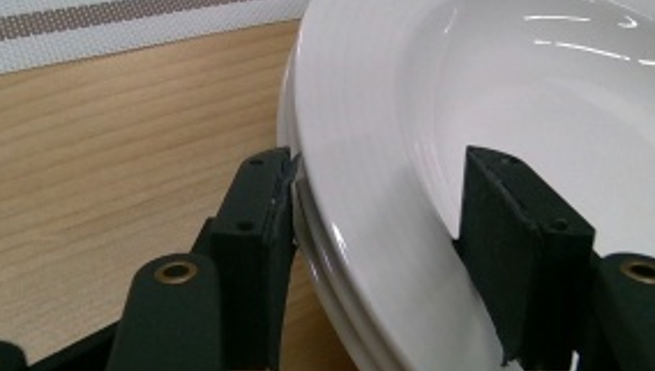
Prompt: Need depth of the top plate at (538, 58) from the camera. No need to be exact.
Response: Around 0.18 m.

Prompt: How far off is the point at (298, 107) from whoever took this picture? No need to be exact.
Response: Estimated at 0.10 m.

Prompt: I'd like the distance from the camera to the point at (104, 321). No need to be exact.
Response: About 0.13 m.

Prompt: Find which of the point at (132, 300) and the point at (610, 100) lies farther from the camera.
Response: The more distant is the point at (610, 100).

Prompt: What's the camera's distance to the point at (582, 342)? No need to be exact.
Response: Approximately 0.07 m.

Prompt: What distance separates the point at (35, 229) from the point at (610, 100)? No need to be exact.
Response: It's about 0.20 m.

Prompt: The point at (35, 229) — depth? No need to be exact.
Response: Around 0.13 m.

